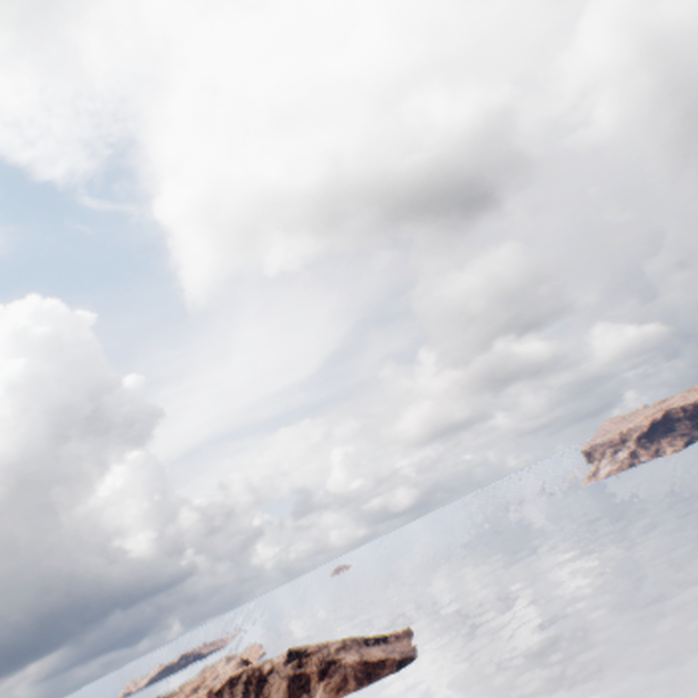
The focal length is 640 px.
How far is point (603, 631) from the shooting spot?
80.2m

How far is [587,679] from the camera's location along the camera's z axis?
2688 inches

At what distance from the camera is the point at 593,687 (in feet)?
216

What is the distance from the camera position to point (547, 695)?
225ft

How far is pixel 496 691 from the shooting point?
76.0 meters
